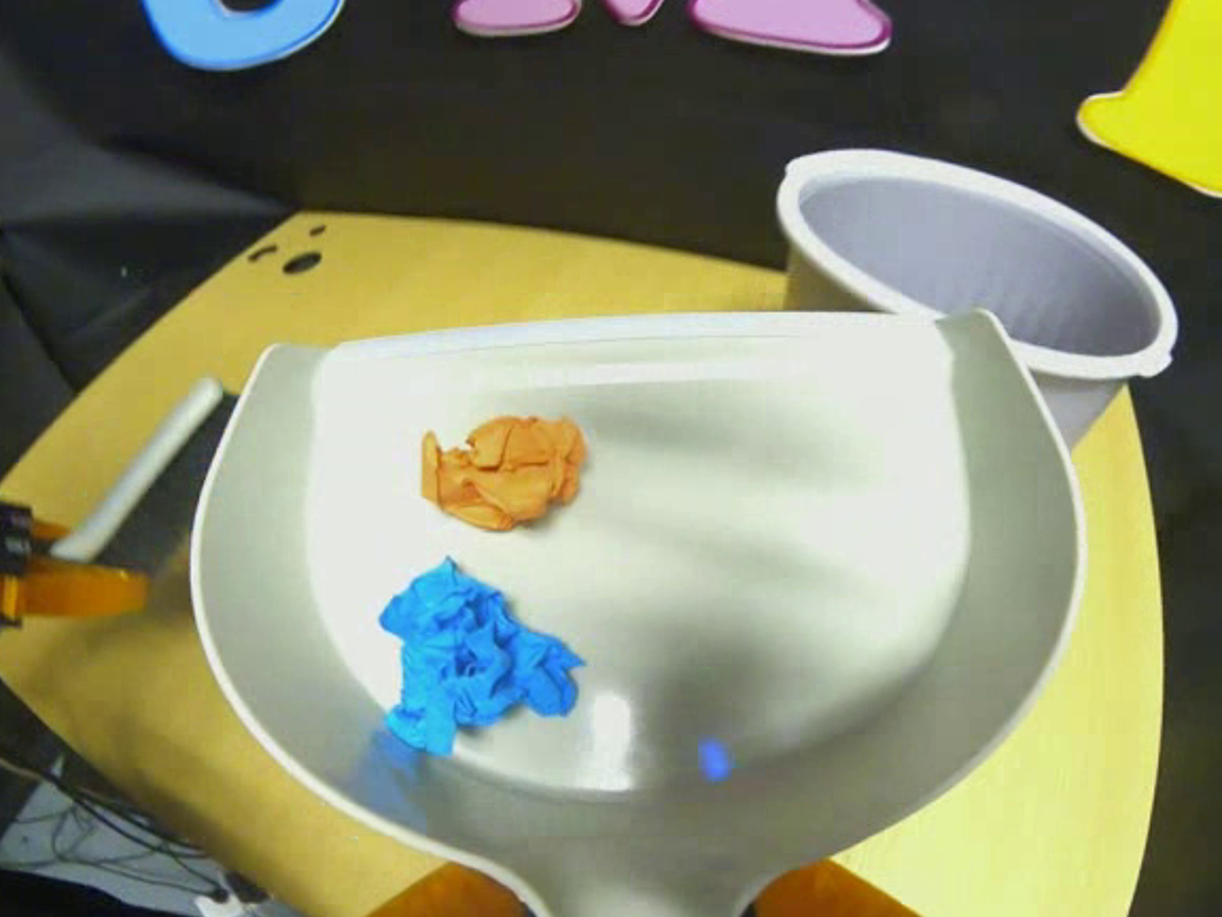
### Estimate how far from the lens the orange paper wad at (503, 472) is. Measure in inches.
6.9 in

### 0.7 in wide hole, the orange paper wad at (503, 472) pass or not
no

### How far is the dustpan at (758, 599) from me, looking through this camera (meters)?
0.165 m

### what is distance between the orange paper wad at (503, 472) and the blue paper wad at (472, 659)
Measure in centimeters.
5.5 cm

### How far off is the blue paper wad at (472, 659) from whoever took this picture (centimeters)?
15.7 cm

